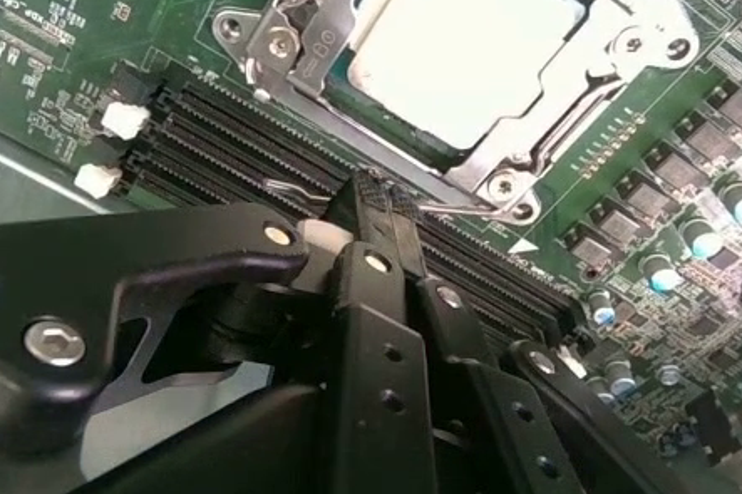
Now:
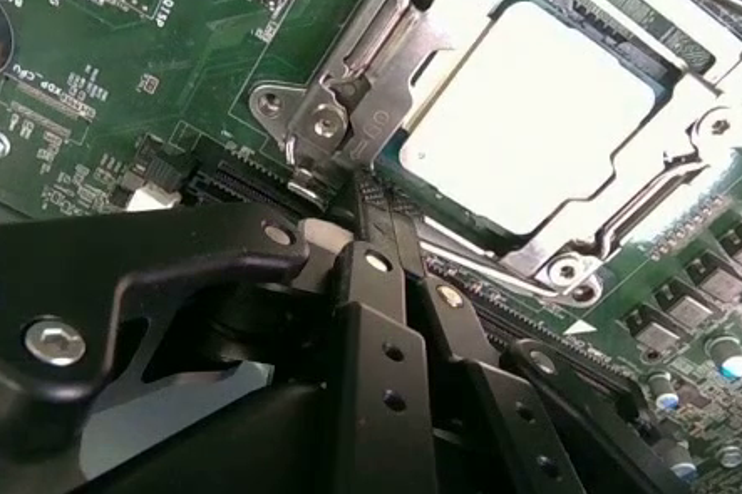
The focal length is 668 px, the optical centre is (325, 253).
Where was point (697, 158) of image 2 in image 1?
[617, 76]
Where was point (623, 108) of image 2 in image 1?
[547, 27]
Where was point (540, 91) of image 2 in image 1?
[469, 10]
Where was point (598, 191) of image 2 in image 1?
[529, 109]
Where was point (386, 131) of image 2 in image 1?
[333, 50]
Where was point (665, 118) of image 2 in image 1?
[584, 36]
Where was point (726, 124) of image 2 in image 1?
[639, 42]
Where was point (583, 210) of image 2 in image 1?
[516, 127]
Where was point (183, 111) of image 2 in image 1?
[153, 37]
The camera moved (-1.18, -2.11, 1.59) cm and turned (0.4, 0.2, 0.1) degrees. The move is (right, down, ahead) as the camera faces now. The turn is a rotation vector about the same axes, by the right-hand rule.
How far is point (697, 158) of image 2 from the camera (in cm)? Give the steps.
Same point in image 1: (617, 76)
Lens distortion: small
With the camera's turn undone = (617, 76) rotated by (-0.4, -0.2, -0.1) degrees = (613, 81)
Parallax in x = 613 − 697 = -84 px
Pixels from centre = 613 − 325 = 288 px
Depth = (focal length × move right − pixels from centre × move ahead) / parallax = (668 × (-1.18) − 288 × 1.59) / (-84) = (-788.24 − 457.92) / (-84) = -1246.16 / (-84) = 14.8 cm
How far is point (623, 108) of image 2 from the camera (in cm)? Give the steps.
Same point in image 1: (547, 27)
Lens distortion: small
With the camera's turn undone = (547, 27) rotated by (-0.4, -0.2, -0.1) degrees = (544, 32)
Parallax in x = 544 − 623 = -79 px
Pixels from centre = 544 − 325 = 219 px
Depth = (focal length × move right − pixels from centre × move ahead) / parallax = (668 × (-1.18) − 219 × 1.59) / (-79) = (-788.24 − 348.21) / (-79) = -1136.45 / (-79) = 14.4 cm
